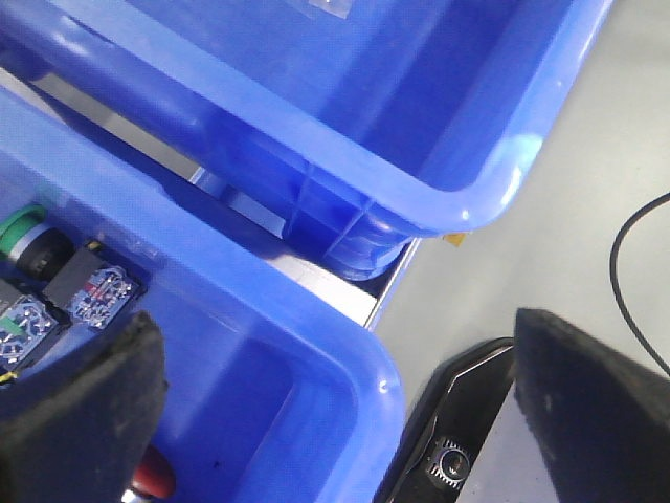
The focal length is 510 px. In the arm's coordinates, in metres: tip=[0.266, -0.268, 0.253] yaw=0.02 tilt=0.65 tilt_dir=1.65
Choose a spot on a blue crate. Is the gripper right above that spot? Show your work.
Blue crate: pixel (382, 126)
Where the gripper would land: (335, 380)
Gap right in the picture ≈ 0.027 m
Gap up in the picture ≈ 0.174 m
Picture right, in the arm's axes = (cos(yaw), sin(yaw)) = (cos(0.02), sin(0.02)) = (1.000, 0.020)
Picture up, in the arm's axes = (-sin(yaw), cos(yaw)) = (-0.020, 1.000)
Move = gap right × picture right + gap up × picture up = 0.027 × (1.000, 0.020) + 0.174 × (-0.020, 1.000) = (0.024, 0.175) m
Target = tip + move = (0.266, -0.268) + (0.024, 0.175) = (0.290, -0.093) m
Length of the move = √(0.024² + 0.175²) = 0.177 m
Lined up (within 0.02 m)? 0.177 ≥ 0.02, so no
